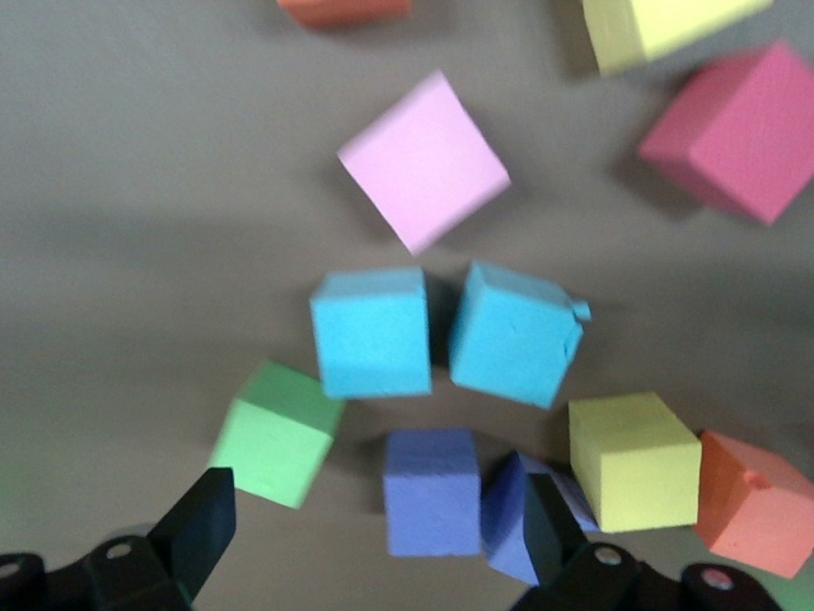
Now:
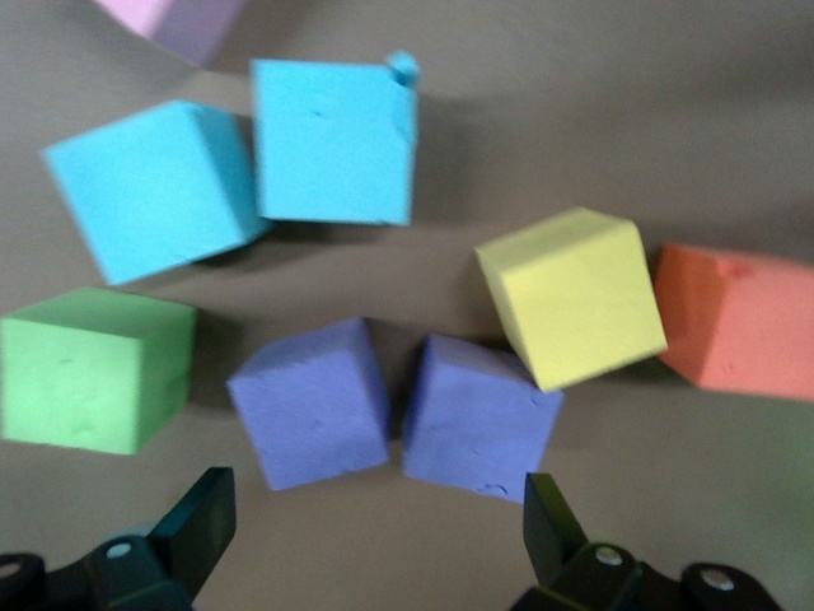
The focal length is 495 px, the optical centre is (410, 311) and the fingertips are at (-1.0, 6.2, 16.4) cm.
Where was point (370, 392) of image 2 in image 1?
[480, 503]
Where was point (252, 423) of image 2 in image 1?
[393, 508]
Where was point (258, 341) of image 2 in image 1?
[387, 427]
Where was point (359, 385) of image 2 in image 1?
[476, 499]
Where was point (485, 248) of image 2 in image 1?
[577, 404]
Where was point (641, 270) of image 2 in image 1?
[696, 473]
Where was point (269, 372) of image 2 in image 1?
[415, 476]
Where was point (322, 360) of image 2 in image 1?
[456, 478]
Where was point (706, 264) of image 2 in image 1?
[736, 466]
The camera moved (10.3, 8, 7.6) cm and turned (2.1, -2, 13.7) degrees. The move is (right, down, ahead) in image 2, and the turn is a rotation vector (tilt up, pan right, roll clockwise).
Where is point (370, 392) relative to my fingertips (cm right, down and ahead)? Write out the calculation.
Same point in image 1: (480, 503)
Lens distortion: small
Without the rotation = (480, 503) rotated by (-2.1, 2, -13.7) degrees = (545, 501)
Disparity in x = 545 - 370 = 175 px
Pixels from centre = 545 - 410 = 135 px
Depth = (focal length * move right - pixels from centre * move ahead) / disparity = (495 * 10.3 - 135 * 7.6) / 175 = (5098.5 - 1026) / 175 = 4072.5 / 175 = 23.3 cm
Right of the camera = (x - centre x) * depth / focal length = (370 - 410) * 23.3 / 495 = -1.9 cm
Down from the camera = (y - centre y) * depth / focal length = (392 - 311) * 23.3 / 495 = 3.8 cm
Offset = (right, down, depth) - fingertips = (-1.9, 3.8, 23.3) - (-1.0, 6.2, 16.4) = (-0.9, -2.4, 6.9) cm
Is that point where the fingertips would close? no
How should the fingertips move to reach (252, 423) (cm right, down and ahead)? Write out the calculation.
Same point in image 1: (393, 508)
Lens distortion: small
Without the rotation = (393, 508) rotated by (-2.1, 2, -13.7) degrees = (460, 526)
Disparity in x = 460 - 252 = 208 px
Pixels from centre = 460 - 410 = 50 px
Depth = (focal length * move right - pixels from centre * move ahead) / disparity = (495 * 10.3 - 50 * 7.6) / 208 = (5098.5 - 380) / 208 = 4718.5 / 208 = 22.7 cm
Right of the camera = (x - centre x) * depth / focal length = (252 - 410) * 22.7 / 495 = -7.2 cm
Down from the camera = (y - centre y) * depth / focal length = (423 - 311) * 22.7 / 495 = 5.1 cm
Offset = (right, down, depth) - fingertips = (-7.2, 5.1, 22.7) - (-1.0, 6.2, 16.4) = (-6.2, -1.1, 6.3) cm
Is that point where the fingertips would close? no
